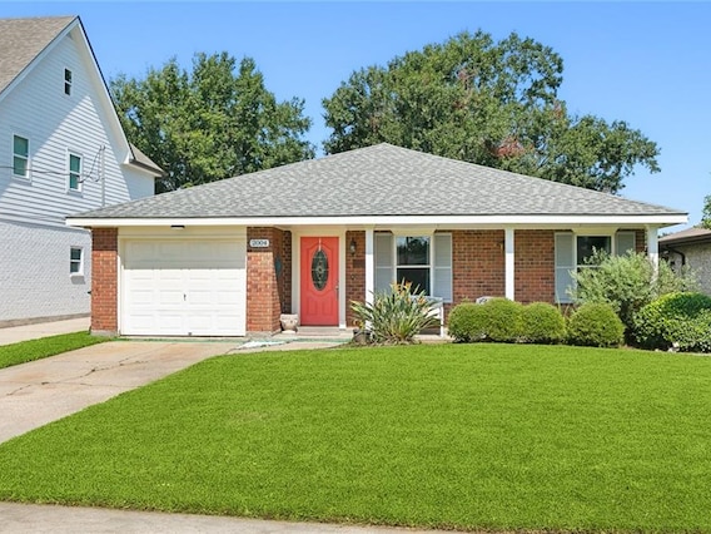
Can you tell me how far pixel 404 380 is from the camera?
28.4 feet

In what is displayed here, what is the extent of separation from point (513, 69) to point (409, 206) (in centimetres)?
3124

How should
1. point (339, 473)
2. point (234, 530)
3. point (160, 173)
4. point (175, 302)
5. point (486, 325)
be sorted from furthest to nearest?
point (160, 173) → point (175, 302) → point (486, 325) → point (339, 473) → point (234, 530)

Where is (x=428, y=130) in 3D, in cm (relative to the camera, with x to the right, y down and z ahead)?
(384, -712, 3195)

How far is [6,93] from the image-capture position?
1729cm

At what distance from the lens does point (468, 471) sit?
4979 mm

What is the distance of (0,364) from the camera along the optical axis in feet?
35.6

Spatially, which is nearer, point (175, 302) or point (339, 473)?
point (339, 473)

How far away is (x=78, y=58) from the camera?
2173cm

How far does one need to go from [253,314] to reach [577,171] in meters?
24.8

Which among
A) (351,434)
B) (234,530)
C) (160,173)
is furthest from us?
(160,173)

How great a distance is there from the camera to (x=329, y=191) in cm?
1597

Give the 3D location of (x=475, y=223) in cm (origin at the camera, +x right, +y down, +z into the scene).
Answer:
(274, -99, 1392)

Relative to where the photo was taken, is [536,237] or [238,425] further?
[536,237]

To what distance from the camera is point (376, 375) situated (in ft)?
29.6

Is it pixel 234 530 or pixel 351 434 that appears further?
pixel 351 434

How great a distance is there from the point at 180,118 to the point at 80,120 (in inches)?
580

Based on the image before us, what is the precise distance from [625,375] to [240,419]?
5674 millimetres

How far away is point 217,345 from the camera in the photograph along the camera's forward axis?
13.2 meters

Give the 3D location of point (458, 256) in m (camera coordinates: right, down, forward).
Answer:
(2.59, -0.27, 15.26)

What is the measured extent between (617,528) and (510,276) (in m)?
10.3

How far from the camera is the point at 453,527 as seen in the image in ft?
13.4

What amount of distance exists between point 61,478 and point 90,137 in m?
19.9
